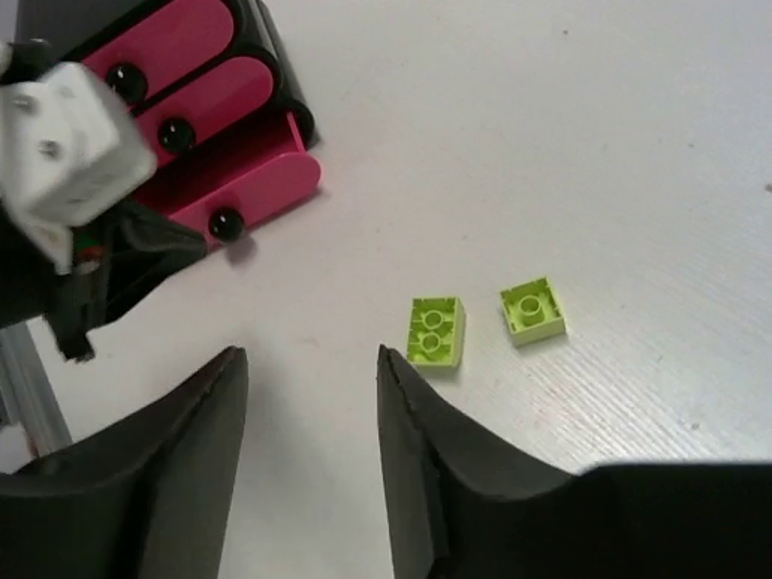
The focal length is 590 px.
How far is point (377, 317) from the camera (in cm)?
42.6
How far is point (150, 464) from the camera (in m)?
0.076
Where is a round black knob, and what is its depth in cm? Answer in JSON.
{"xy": [123, 77], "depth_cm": 41.7}
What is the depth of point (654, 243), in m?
0.366
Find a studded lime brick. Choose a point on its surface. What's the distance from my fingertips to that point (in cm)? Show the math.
Where the fingertips would meet: pixel (310, 361), depth: about 14.9 cm
Studded lime brick: pixel (436, 328), depth: about 37.8 cm
Ahead = object depth - fingertip depth = 37.8 - 14.9 = 22.9 cm
Right of the fingertips: about 7.1 cm
Down from the fingertips: about 0.4 cm
Distance = sqrt(ahead^2 + right^2 + down^2) = sqrt(22.9^2 + 7.1^2 + 0.4^2) = 24.0 cm
